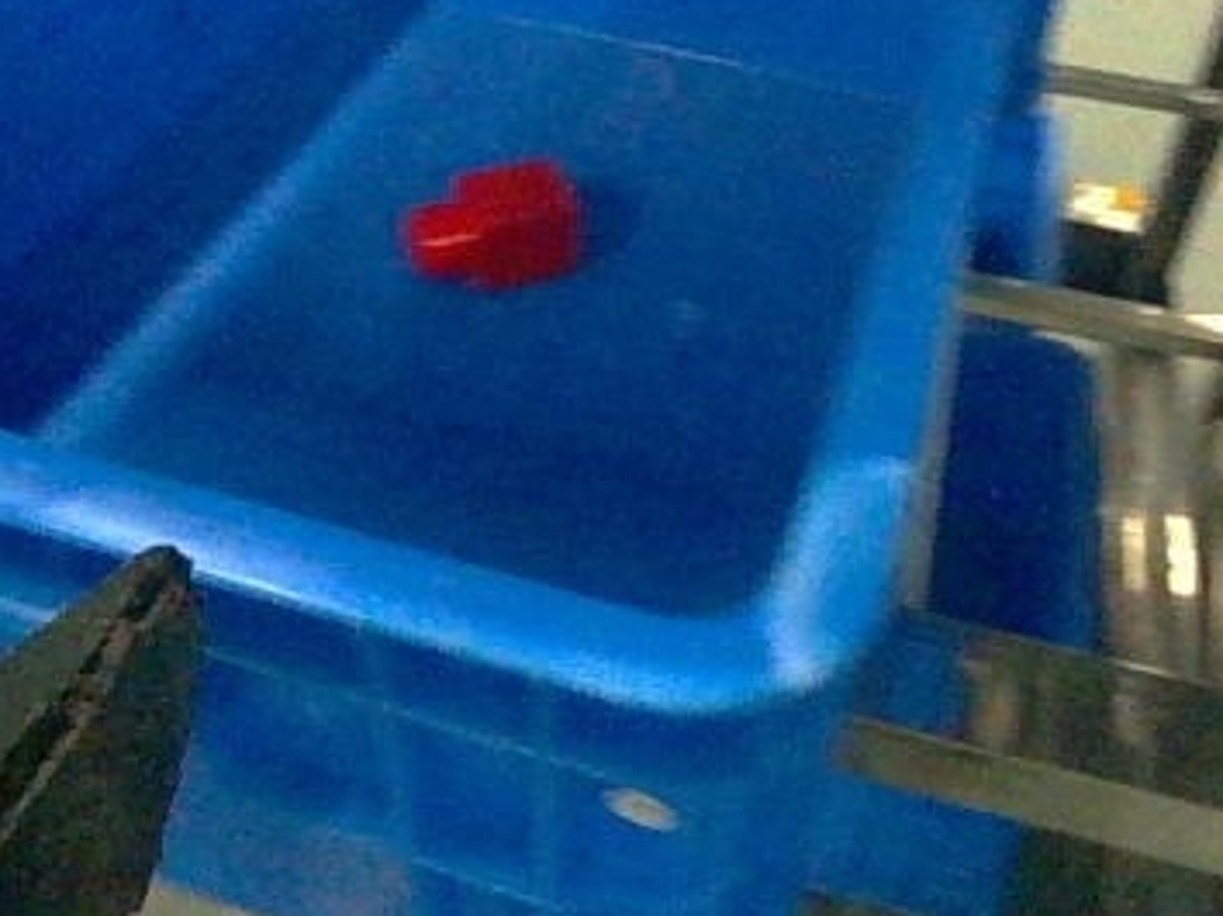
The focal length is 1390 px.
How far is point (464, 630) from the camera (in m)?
0.186
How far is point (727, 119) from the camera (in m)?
0.587
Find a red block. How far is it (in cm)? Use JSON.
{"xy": [488, 219], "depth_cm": 49.1}
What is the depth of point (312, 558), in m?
0.194
